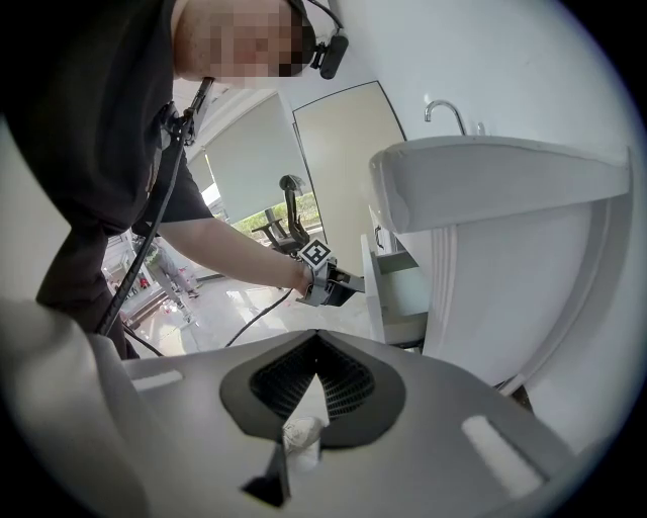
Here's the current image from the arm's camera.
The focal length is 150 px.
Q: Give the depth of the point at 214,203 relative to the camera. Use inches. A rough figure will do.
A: 105 in
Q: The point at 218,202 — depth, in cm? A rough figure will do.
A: 263 cm
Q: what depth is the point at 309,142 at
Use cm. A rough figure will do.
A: 127 cm
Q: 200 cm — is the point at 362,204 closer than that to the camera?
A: yes
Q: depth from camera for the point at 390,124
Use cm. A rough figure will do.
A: 101 cm
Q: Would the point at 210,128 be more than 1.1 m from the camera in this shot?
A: yes
